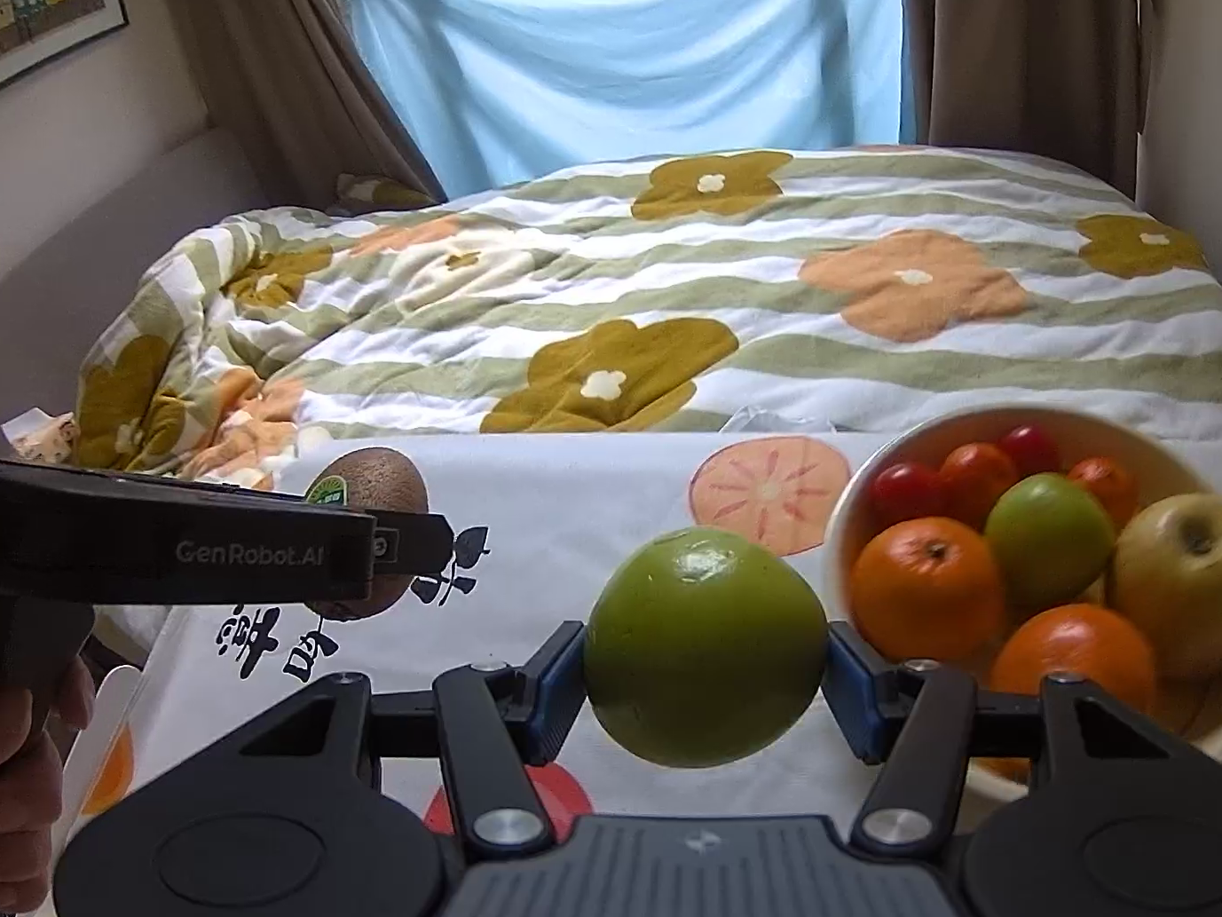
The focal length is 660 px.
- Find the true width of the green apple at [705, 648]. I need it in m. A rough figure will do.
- 0.05 metres
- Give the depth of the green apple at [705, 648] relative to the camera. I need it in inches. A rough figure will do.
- 4 inches
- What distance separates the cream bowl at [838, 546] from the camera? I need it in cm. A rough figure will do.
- 25 centimetres
